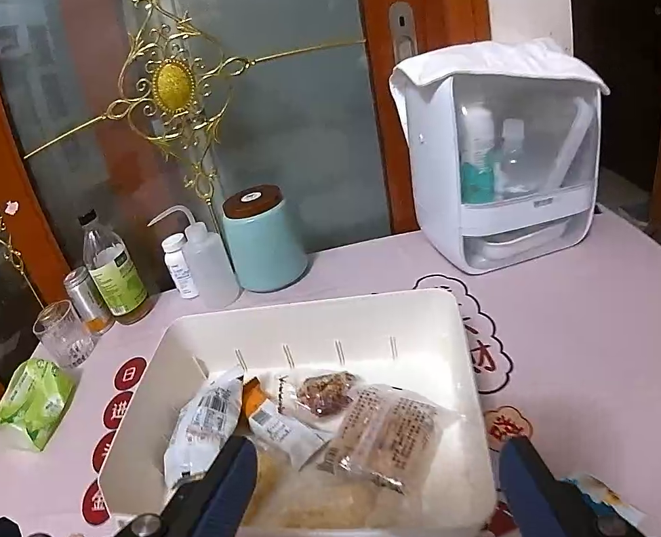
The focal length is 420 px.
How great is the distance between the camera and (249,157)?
63.4 cm

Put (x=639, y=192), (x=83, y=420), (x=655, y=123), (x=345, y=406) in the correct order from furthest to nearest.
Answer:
1. (x=639, y=192)
2. (x=655, y=123)
3. (x=83, y=420)
4. (x=345, y=406)

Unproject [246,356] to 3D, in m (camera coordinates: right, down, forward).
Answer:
(-0.097, 0.099, 0.460)

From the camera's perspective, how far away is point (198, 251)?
1.836 feet

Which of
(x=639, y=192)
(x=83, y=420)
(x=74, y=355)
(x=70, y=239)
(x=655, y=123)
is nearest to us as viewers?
(x=83, y=420)

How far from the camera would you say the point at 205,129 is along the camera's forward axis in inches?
23.35

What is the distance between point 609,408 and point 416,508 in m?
0.218

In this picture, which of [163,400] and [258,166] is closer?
[163,400]

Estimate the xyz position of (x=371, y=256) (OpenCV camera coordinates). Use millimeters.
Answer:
(63, -18, 636)

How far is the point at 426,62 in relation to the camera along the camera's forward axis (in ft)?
1.413

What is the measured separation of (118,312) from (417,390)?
48.3 cm

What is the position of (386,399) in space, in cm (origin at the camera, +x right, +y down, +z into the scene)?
(4.8, 11.3, 34.5)

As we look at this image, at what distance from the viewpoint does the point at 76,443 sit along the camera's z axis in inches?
16.79

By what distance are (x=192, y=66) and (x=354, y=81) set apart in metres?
0.243

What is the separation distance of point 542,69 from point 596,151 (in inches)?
5.83

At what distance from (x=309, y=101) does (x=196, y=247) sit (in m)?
0.272

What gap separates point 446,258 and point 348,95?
0.954 feet

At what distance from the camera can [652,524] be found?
0.689ft

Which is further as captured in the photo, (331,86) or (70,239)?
(70,239)

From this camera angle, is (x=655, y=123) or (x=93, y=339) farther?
(x=655, y=123)

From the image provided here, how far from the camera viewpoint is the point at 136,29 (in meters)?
0.499

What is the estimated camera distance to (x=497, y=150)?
48.0 cm

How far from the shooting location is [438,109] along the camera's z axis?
0.436 metres
